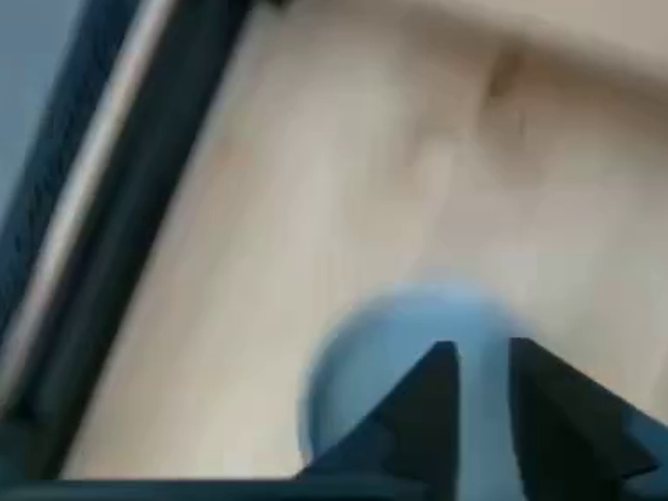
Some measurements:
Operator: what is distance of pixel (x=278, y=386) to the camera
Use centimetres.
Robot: 21.6
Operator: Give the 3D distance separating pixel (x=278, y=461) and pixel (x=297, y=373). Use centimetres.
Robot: 3.2
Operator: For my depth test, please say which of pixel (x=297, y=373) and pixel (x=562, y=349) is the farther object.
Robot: pixel (x=297, y=373)
